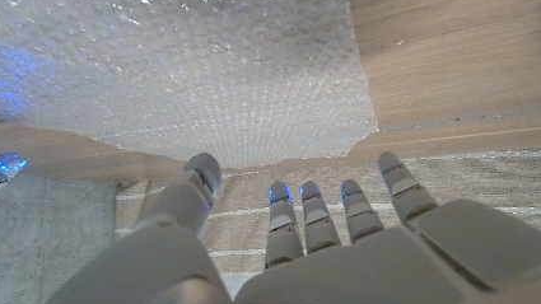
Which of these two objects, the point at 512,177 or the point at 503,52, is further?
the point at 512,177

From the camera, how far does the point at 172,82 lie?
26.6 cm

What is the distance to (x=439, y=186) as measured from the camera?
0.604m

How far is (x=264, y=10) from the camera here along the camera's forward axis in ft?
0.573

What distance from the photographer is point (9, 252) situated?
0.813 meters

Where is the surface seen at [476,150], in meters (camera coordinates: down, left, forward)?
(-0.002, -0.425, 0.551)

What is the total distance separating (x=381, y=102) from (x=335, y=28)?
0.153 m

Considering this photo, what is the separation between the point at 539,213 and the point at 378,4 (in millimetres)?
611

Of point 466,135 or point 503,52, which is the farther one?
point 466,135

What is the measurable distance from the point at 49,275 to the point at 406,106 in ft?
3.508

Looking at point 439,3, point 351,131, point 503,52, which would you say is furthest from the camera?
point 351,131

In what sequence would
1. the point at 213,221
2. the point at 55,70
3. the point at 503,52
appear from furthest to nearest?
the point at 213,221 > the point at 55,70 > the point at 503,52

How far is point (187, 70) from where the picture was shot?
247mm

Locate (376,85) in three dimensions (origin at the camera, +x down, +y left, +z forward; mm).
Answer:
(-58, -102, 270)

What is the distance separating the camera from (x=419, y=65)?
9.21 inches

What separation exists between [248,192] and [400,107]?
57.3cm

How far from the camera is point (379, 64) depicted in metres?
0.233

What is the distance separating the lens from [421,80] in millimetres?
261

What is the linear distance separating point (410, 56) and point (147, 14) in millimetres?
187

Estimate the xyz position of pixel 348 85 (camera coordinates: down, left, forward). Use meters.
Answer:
(-0.055, -0.072, 0.259)

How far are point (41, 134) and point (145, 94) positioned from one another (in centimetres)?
26.0

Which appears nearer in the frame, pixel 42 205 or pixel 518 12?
pixel 518 12

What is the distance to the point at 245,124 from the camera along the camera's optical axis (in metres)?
0.386
